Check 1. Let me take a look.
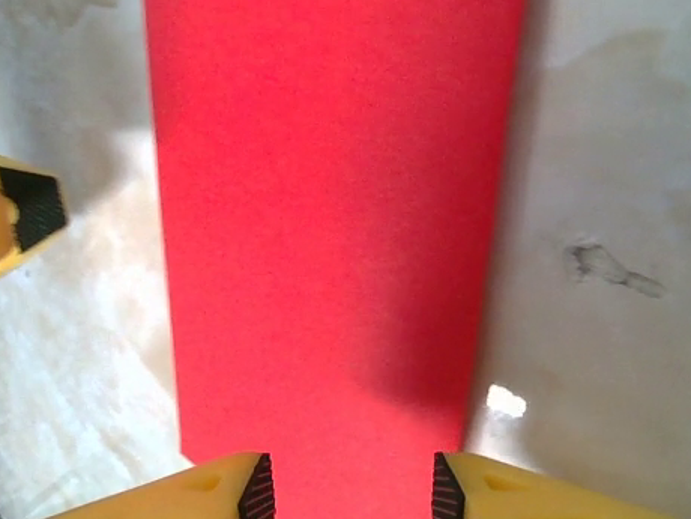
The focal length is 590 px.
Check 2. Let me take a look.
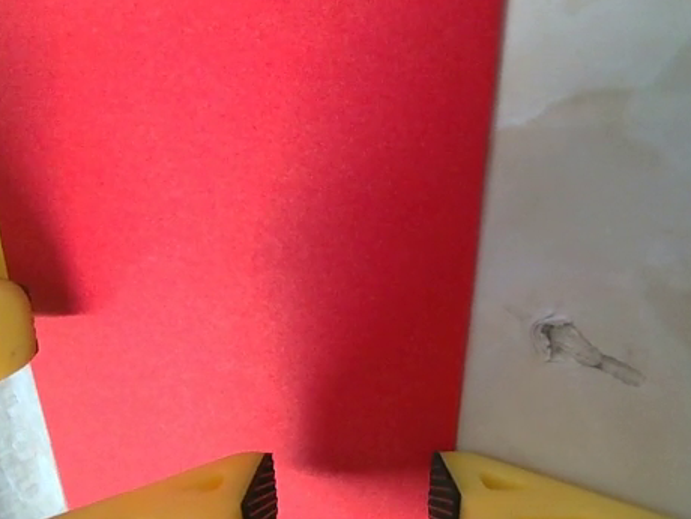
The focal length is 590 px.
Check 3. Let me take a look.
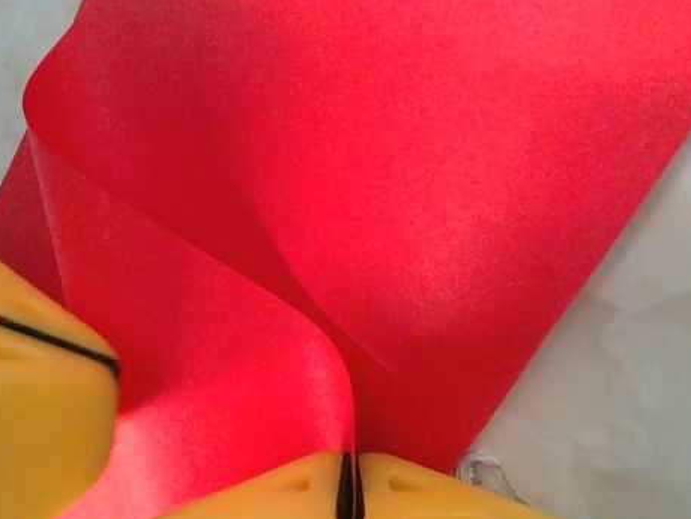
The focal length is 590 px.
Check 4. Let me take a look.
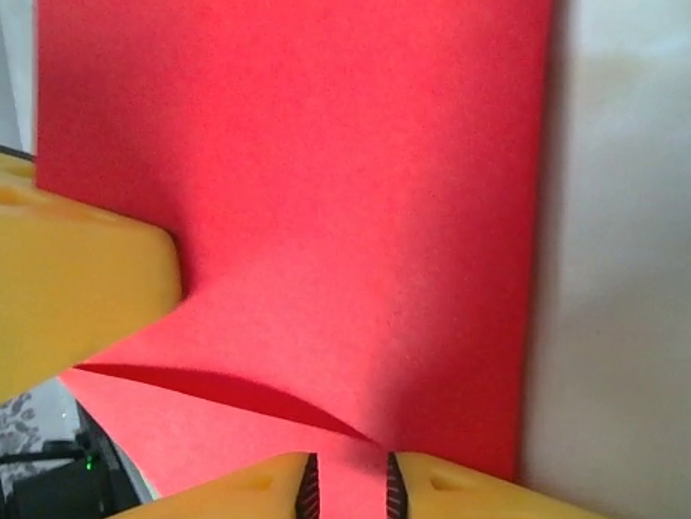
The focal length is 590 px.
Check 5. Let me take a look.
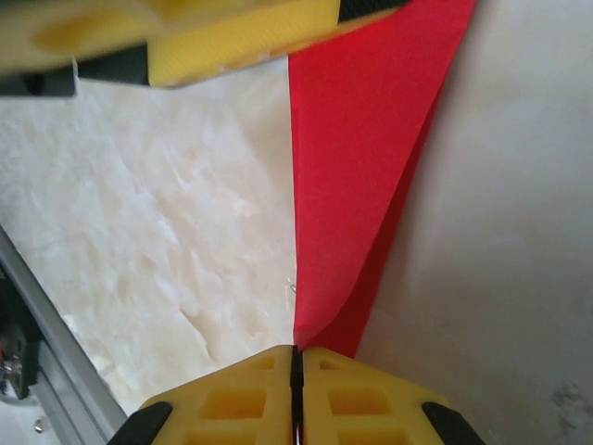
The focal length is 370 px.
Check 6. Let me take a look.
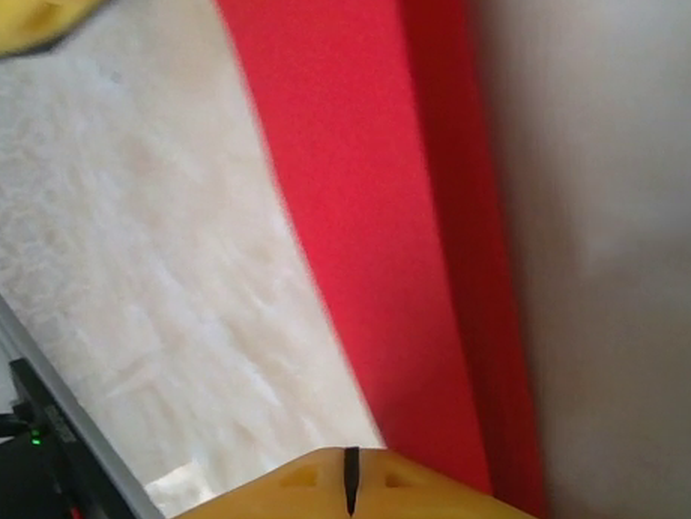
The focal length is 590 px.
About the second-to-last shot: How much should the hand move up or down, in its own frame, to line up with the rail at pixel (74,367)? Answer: 11.1 cm down.
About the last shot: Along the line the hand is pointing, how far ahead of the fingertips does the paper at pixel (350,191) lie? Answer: Approx. 1.0 cm.
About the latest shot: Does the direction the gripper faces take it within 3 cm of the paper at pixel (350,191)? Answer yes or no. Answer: No.
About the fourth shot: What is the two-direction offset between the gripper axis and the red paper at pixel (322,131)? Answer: 0.5 cm to the left, then 5.1 cm up.
